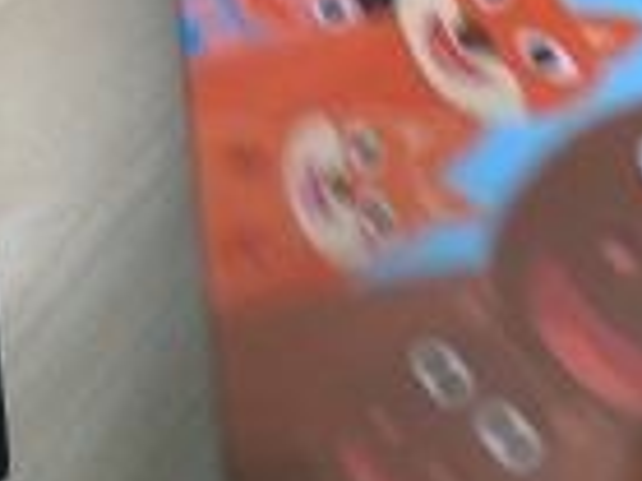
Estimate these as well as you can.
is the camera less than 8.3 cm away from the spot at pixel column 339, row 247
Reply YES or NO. NO
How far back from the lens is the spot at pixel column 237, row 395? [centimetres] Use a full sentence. Measured from the camera, the spot at pixel column 237, row 395 is 11.2 cm away.
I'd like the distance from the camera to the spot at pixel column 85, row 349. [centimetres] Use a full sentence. In camera coordinates, the spot at pixel column 85, row 349 has a depth of 15.2 cm.
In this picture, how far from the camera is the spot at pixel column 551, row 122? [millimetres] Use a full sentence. The estimated depth of the spot at pixel column 551, row 122 from the camera is 126 mm.
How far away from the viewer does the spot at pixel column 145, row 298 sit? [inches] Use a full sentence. The depth of the spot at pixel column 145, row 298 is 6.1 in.
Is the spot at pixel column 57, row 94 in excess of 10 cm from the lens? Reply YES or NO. YES
